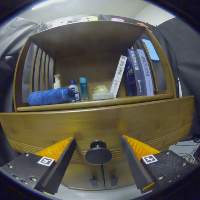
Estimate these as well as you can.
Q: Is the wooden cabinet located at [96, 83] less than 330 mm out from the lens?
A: no
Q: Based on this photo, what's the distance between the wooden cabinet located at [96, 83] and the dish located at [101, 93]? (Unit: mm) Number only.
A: 292
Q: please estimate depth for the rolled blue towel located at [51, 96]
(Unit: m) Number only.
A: 0.268
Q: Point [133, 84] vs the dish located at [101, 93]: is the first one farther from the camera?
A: yes
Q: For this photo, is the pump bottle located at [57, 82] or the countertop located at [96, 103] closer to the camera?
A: countertop
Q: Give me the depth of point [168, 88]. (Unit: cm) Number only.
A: 25.5
